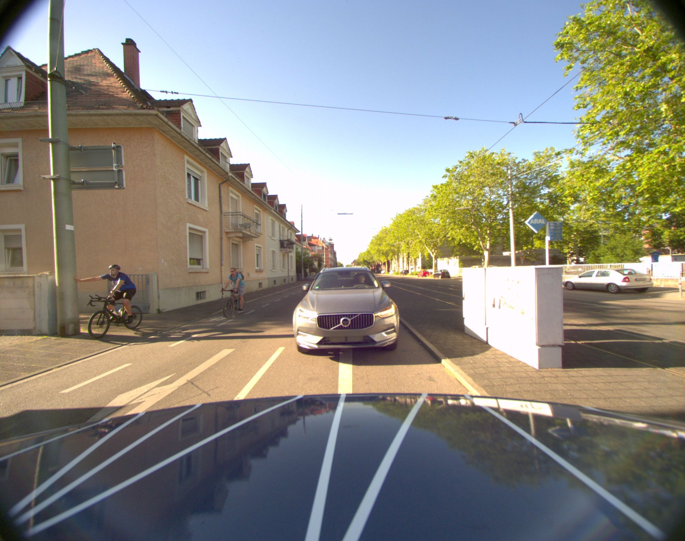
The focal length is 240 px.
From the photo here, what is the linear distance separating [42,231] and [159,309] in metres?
5.31

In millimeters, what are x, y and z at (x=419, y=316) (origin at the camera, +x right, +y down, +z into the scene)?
(2491, 1417, 7936)

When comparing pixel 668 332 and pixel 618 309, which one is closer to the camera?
pixel 668 332

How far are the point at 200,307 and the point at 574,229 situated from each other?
56.2 metres

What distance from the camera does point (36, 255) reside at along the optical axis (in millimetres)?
9234

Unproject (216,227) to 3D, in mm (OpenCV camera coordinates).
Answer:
(-7186, -2590, 13604)

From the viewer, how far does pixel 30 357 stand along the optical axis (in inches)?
195

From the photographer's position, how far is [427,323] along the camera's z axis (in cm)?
693

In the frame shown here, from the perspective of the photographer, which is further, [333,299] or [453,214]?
[453,214]

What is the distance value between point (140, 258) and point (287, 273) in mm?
20536

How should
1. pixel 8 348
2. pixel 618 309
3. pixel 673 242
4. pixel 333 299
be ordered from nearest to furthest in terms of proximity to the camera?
pixel 333 299
pixel 8 348
pixel 618 309
pixel 673 242

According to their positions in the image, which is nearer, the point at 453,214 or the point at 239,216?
the point at 239,216

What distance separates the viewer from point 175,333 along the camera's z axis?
716 centimetres

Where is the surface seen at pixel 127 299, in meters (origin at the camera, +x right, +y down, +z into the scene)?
(-5.88, 0.72, 6.55)

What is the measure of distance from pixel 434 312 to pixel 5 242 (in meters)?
16.7

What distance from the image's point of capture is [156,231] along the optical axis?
30.5 feet

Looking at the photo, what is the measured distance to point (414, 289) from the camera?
1793 centimetres

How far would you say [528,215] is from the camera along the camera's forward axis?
26859 mm

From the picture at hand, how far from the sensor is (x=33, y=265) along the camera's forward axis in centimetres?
924

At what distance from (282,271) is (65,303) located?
71.0 ft

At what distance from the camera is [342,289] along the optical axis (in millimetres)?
7287

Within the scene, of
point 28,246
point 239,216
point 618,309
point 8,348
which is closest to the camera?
point 8,348

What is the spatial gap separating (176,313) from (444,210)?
88.6ft
